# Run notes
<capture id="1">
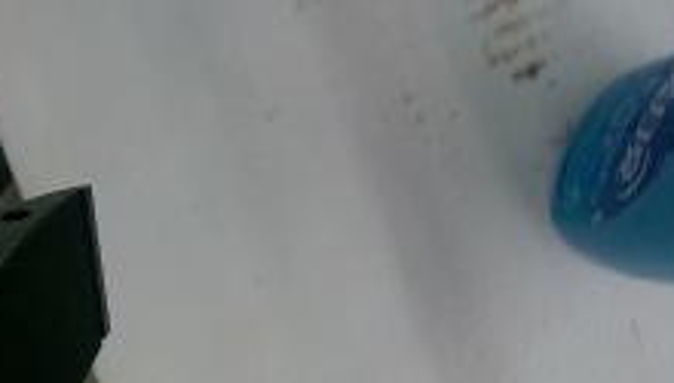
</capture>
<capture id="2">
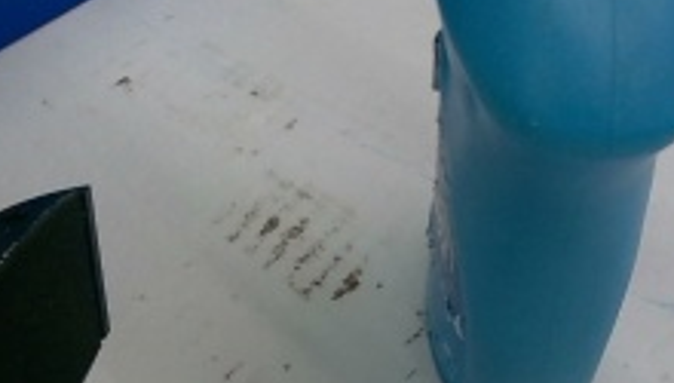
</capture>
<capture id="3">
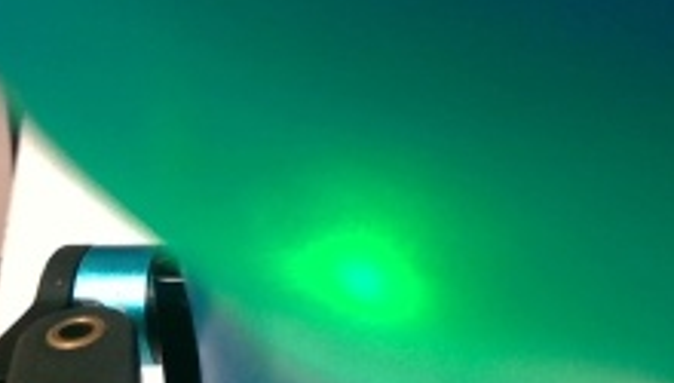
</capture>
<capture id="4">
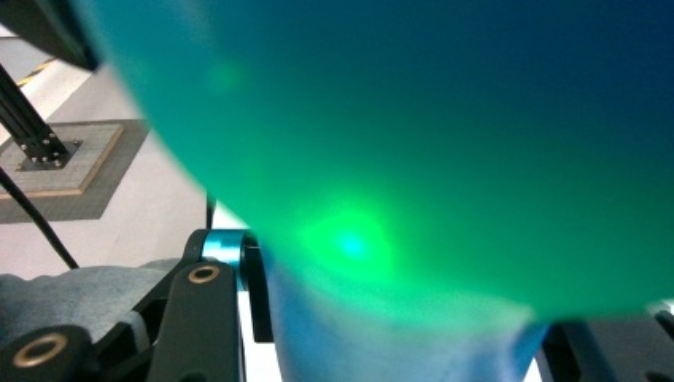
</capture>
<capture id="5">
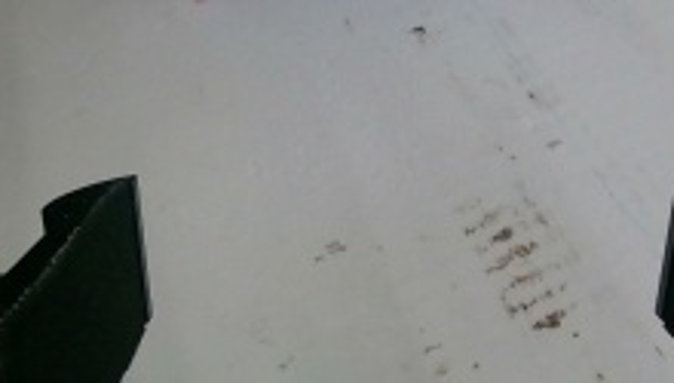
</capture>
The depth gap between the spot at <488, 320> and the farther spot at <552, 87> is 6.0 centimetres.
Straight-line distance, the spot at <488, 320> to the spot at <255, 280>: 10.9 centimetres.
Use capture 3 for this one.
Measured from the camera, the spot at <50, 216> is 26.5 centimetres away.
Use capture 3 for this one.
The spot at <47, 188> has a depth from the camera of 27.6 centimetres.
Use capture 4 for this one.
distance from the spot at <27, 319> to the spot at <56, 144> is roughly 144.2 centimetres
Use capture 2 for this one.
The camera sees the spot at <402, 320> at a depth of 25.1 centimetres.
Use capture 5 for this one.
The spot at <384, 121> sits 35.6 centimetres from the camera.
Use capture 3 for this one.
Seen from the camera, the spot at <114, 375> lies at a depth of 6.8 centimetres.
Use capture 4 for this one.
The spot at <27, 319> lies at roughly 28.2 centimetres from the camera.
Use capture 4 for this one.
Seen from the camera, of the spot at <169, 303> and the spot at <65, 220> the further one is the spot at <65, 220>.
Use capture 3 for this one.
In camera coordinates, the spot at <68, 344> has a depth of 7.3 centimetres.
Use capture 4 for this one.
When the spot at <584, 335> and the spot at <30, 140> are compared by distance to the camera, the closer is the spot at <584, 335>.
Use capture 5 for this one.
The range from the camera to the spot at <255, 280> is 31.6 centimetres.
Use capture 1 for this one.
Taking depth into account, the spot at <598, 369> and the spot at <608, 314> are 2.6 centimetres apart.
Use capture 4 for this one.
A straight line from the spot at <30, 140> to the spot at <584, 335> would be 177.8 centimetres long.
